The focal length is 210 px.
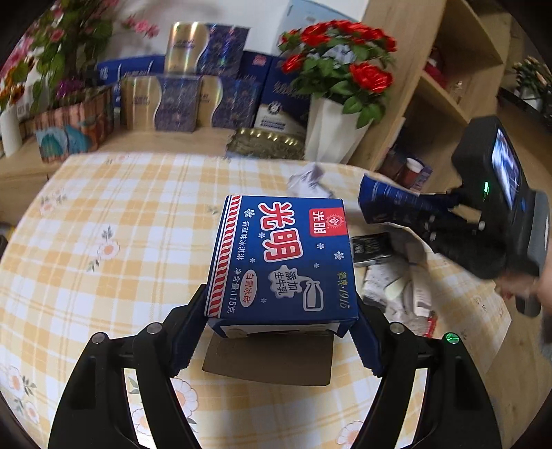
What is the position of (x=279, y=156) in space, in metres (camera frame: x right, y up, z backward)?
(0.014, 0.192, -0.532)

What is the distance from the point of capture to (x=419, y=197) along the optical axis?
0.683 ft

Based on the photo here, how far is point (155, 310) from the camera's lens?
170 mm

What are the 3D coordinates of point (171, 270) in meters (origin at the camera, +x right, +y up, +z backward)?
(-0.109, -0.044, -0.206)

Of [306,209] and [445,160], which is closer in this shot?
[306,209]

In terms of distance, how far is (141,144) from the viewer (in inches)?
16.85

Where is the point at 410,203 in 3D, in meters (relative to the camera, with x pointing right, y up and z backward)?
(0.158, 0.030, -0.208)

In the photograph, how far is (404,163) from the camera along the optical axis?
0.616 metres

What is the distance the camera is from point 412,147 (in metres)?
0.766

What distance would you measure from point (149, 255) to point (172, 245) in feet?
0.101

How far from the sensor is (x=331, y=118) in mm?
434

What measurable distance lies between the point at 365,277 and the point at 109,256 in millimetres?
326

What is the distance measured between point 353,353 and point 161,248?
24.6 cm

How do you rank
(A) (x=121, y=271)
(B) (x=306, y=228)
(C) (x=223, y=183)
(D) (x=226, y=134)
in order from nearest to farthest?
(B) (x=306, y=228) → (A) (x=121, y=271) → (C) (x=223, y=183) → (D) (x=226, y=134)

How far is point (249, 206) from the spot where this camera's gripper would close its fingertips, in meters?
0.053

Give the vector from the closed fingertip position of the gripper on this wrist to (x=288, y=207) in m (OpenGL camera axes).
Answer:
(0.009, 0.049, -0.004)

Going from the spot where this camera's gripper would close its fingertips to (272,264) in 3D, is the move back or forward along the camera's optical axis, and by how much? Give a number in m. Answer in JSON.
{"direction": "back", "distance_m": 0.022}

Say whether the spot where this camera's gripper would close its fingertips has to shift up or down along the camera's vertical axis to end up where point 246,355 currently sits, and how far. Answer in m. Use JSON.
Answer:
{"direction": "down", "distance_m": 0.034}

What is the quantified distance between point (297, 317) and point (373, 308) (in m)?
0.036

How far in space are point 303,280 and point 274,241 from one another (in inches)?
1.14

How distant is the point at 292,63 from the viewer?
0.386 metres

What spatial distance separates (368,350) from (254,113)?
0.671 metres

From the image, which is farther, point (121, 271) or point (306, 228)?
point (121, 271)

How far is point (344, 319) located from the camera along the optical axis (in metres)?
0.086

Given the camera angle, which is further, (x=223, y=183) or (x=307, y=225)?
(x=223, y=183)

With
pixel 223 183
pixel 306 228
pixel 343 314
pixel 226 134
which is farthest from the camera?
pixel 226 134

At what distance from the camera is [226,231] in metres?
0.125
